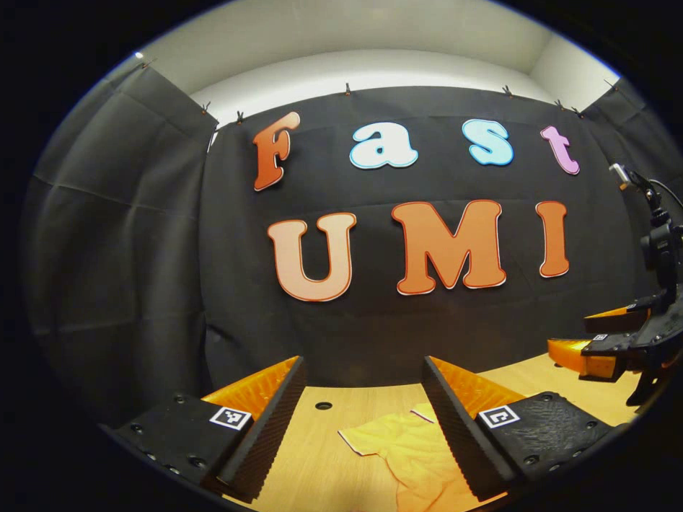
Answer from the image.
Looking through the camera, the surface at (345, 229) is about 76 centimetres away.
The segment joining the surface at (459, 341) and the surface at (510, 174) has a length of 73 centimetres.
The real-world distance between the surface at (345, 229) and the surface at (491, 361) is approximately 79 centimetres.
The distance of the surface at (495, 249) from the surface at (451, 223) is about 19 centimetres.
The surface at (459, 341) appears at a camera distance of 68 centimetres.
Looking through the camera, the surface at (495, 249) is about 65 centimetres away.
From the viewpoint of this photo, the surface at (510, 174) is 63 centimetres away.
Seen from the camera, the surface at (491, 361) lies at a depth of 65 centimetres.
